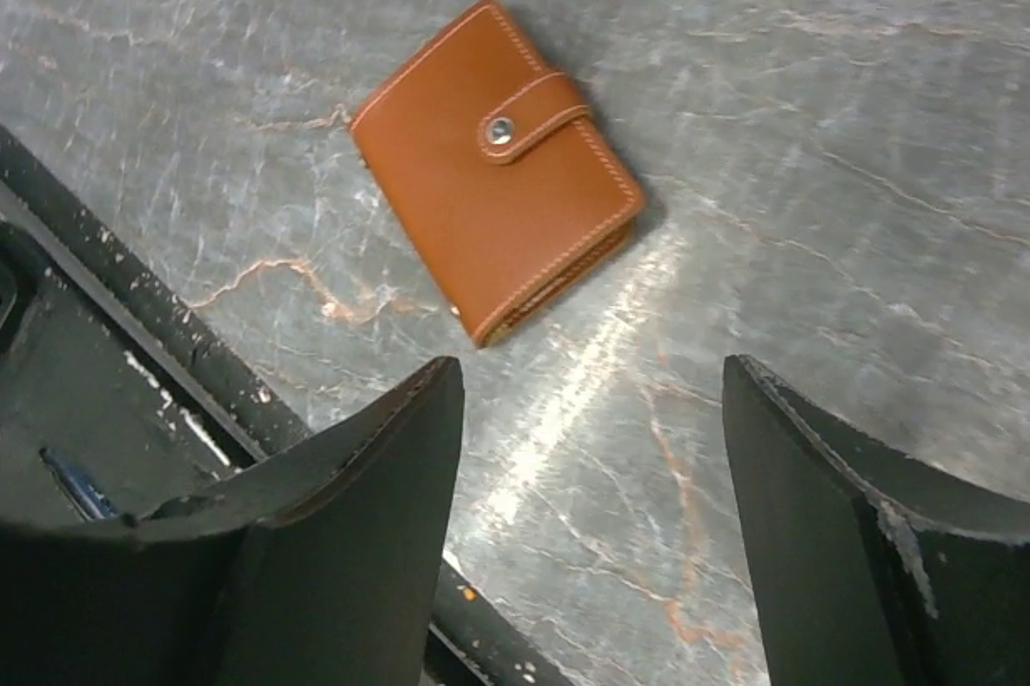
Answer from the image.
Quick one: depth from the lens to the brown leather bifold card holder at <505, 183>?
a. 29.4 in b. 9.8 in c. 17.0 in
b.
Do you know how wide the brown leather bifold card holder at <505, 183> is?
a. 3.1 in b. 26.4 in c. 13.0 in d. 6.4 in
a.
